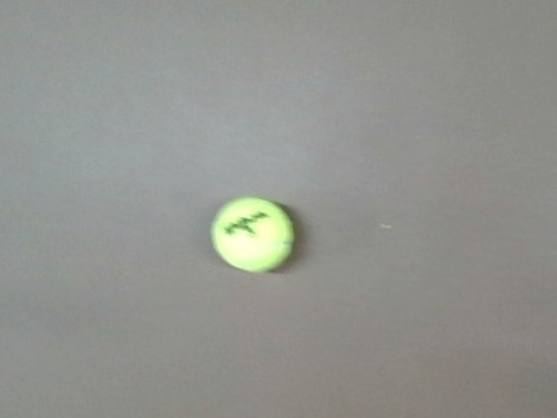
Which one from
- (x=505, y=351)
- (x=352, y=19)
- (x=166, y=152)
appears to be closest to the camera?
(x=505, y=351)

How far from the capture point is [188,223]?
0.67 meters

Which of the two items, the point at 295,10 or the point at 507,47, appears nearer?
the point at 507,47

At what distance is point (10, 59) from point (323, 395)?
1.529ft

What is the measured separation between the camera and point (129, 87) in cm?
68.8

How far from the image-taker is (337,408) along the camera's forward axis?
632mm

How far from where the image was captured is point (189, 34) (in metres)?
0.67

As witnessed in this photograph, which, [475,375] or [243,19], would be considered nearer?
[475,375]

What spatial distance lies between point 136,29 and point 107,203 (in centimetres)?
17.5

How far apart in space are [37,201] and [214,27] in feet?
0.84

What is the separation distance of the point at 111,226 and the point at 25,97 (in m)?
0.16

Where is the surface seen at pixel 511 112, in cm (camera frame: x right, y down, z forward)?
(21.8, -9.1, 59.6)

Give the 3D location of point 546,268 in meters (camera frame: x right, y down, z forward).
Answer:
(0.253, 0.055, 0.585)

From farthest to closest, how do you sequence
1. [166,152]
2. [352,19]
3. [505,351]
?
1. [166,152]
2. [352,19]
3. [505,351]

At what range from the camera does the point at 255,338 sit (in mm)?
654

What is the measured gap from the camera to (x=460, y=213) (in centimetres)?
60.6

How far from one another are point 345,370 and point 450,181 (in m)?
0.21

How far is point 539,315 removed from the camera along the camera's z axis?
1.921 feet

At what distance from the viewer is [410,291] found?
2.021ft

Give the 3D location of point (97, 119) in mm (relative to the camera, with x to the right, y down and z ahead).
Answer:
(-178, -88, 697)

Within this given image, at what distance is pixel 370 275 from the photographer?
626 mm

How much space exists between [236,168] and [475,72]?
24.8 centimetres
